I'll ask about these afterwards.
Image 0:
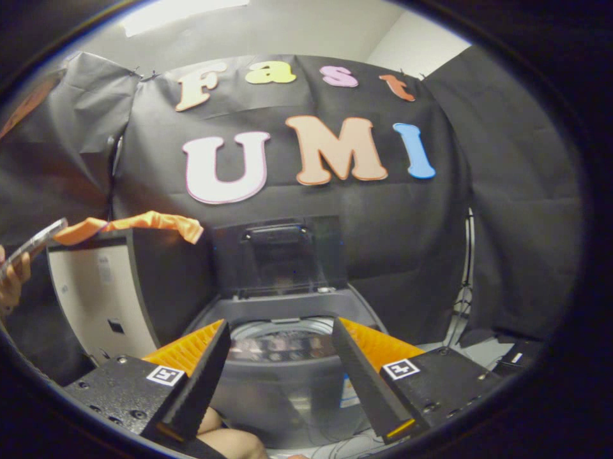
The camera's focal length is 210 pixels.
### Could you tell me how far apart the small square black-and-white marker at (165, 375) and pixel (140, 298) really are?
About 25.9 centimetres apart.

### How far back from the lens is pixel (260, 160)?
Its depth is about 62.0 centimetres.

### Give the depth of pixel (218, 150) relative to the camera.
Pixel (218, 150) sits about 60.6 centimetres away.

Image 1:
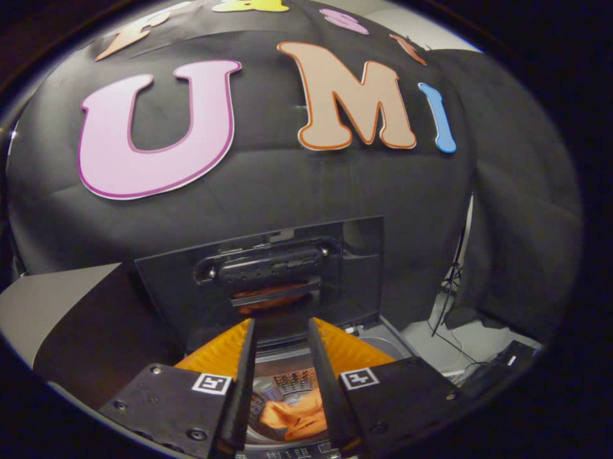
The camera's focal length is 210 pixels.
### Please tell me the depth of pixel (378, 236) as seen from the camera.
Its depth is about 30.5 centimetres.

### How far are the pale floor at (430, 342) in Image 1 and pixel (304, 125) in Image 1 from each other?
131.5 centimetres

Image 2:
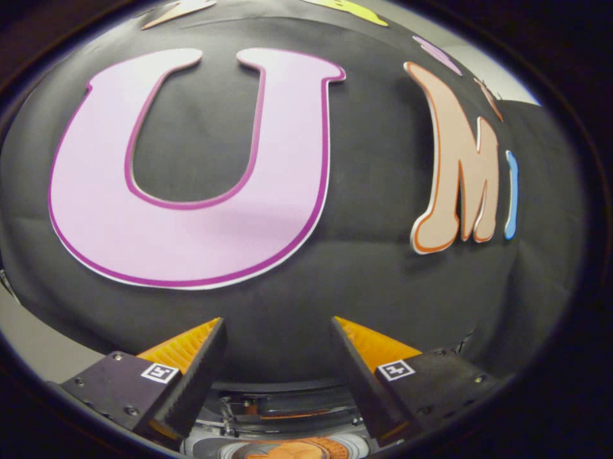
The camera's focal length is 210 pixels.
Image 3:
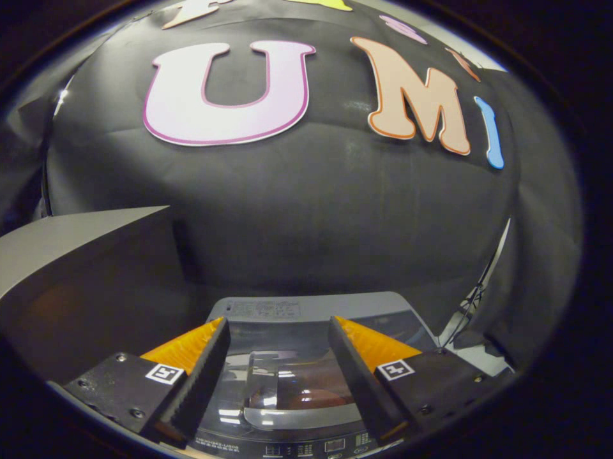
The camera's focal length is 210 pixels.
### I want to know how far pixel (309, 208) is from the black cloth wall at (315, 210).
It's about 1.1 centimetres.

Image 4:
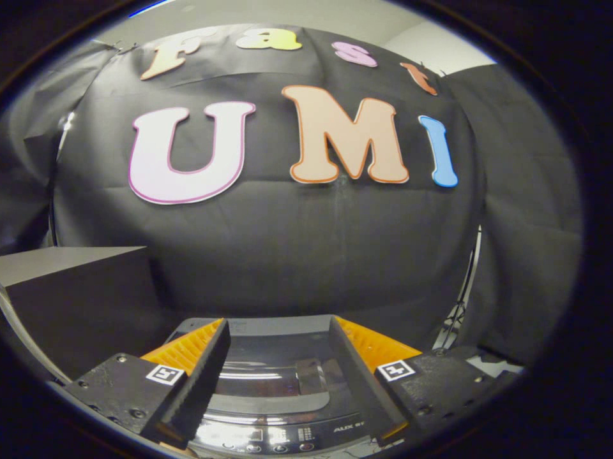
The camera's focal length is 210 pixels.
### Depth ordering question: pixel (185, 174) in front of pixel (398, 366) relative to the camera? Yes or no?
No

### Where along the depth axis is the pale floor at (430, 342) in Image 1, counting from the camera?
87.5 centimetres.

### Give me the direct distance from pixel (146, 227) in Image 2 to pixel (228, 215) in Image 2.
Roughly 6.4 centimetres in a straight line.

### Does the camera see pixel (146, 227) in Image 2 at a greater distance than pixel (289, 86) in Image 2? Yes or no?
No

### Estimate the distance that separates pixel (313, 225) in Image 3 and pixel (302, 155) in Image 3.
Estimated: 12.2 centimetres.

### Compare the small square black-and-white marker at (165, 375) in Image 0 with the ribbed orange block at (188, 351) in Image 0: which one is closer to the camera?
Pretty sure it's the small square black-and-white marker.

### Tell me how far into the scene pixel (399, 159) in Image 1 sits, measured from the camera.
Looks like 41.4 centimetres.

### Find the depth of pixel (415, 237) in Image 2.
It's about 19.2 centimetres away.

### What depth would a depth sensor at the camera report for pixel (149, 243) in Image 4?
Looks like 33.3 centimetres.

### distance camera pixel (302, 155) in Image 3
The depth is 28.8 centimetres.

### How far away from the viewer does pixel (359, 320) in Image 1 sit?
Pixel (359, 320) in Image 1 sits about 34.7 centimetres away.

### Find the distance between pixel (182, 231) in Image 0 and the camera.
38.5 centimetres or so.

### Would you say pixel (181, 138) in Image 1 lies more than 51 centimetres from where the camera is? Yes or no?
No

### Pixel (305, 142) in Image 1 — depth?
30.4 centimetres or so.

